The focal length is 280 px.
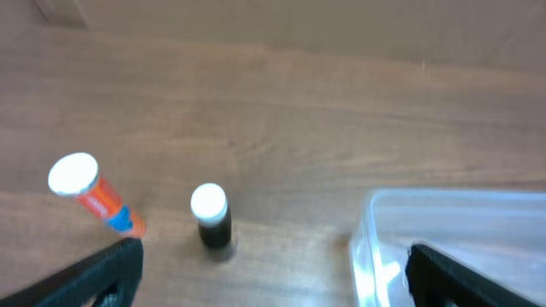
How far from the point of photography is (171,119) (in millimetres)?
436

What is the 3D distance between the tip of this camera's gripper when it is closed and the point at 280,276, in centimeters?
23.7

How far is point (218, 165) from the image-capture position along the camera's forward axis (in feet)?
1.282

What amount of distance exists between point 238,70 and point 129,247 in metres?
0.465

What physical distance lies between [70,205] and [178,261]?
0.163 meters

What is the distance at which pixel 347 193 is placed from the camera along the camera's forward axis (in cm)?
37.3

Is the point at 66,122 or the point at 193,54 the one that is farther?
the point at 193,54

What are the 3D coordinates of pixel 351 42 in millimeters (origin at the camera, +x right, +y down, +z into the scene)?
(148, -216, 531)

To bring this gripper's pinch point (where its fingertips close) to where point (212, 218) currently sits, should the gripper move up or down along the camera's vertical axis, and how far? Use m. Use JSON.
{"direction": "down", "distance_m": 0.022}

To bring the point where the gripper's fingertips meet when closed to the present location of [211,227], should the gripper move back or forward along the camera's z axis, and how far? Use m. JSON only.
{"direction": "forward", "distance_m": 0.155}

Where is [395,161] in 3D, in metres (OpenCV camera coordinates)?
(0.177, 0.010, 0.406)

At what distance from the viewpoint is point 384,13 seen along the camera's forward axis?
47.9cm

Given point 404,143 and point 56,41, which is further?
point 56,41

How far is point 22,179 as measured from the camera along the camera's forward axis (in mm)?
366

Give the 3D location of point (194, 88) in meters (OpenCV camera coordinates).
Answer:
(-0.140, -0.115, 0.480)

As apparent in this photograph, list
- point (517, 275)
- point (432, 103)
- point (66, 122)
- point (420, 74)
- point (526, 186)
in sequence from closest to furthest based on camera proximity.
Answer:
point (517, 275), point (526, 186), point (66, 122), point (432, 103), point (420, 74)

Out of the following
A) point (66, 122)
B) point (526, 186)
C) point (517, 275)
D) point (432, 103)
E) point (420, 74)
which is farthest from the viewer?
point (420, 74)

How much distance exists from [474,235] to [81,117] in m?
0.586

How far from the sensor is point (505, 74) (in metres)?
0.535

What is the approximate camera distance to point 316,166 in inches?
15.57

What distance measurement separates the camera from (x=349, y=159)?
0.405 metres

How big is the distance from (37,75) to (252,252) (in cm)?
49.8

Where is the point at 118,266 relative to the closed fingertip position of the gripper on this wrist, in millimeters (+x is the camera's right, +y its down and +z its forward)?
(-45, -1, -14)

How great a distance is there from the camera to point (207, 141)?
1.359ft

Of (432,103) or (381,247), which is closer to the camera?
(381,247)

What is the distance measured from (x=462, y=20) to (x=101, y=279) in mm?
610

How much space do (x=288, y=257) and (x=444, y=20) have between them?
479mm
